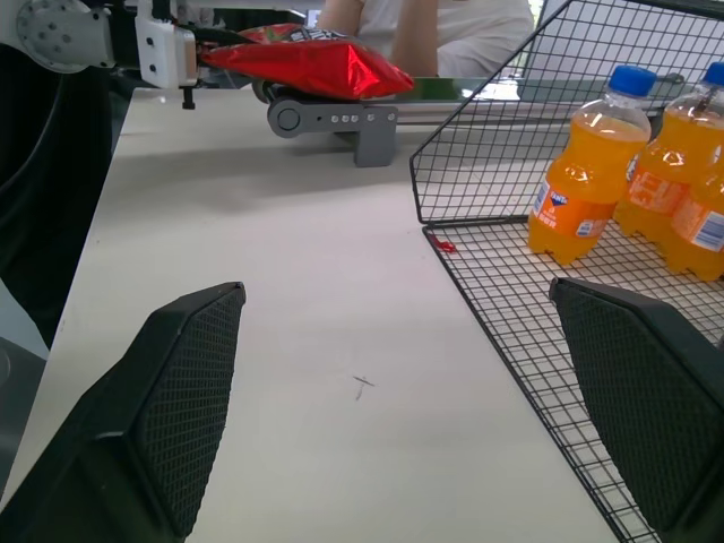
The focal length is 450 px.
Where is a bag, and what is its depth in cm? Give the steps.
Location: (307, 68)
Opposite edges: (238, 45), (412, 82)
Size in the image = √((412 − 238)² + (82 − 45)²) = 178 px
Physical size ≈ 17.7 cm
Depth = focal length × physical size ÷ size in the image = 450 × 17.7 ÷ 178 = 44.7 cm
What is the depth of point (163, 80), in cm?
35.6
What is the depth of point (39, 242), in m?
0.791
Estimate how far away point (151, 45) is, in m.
0.348
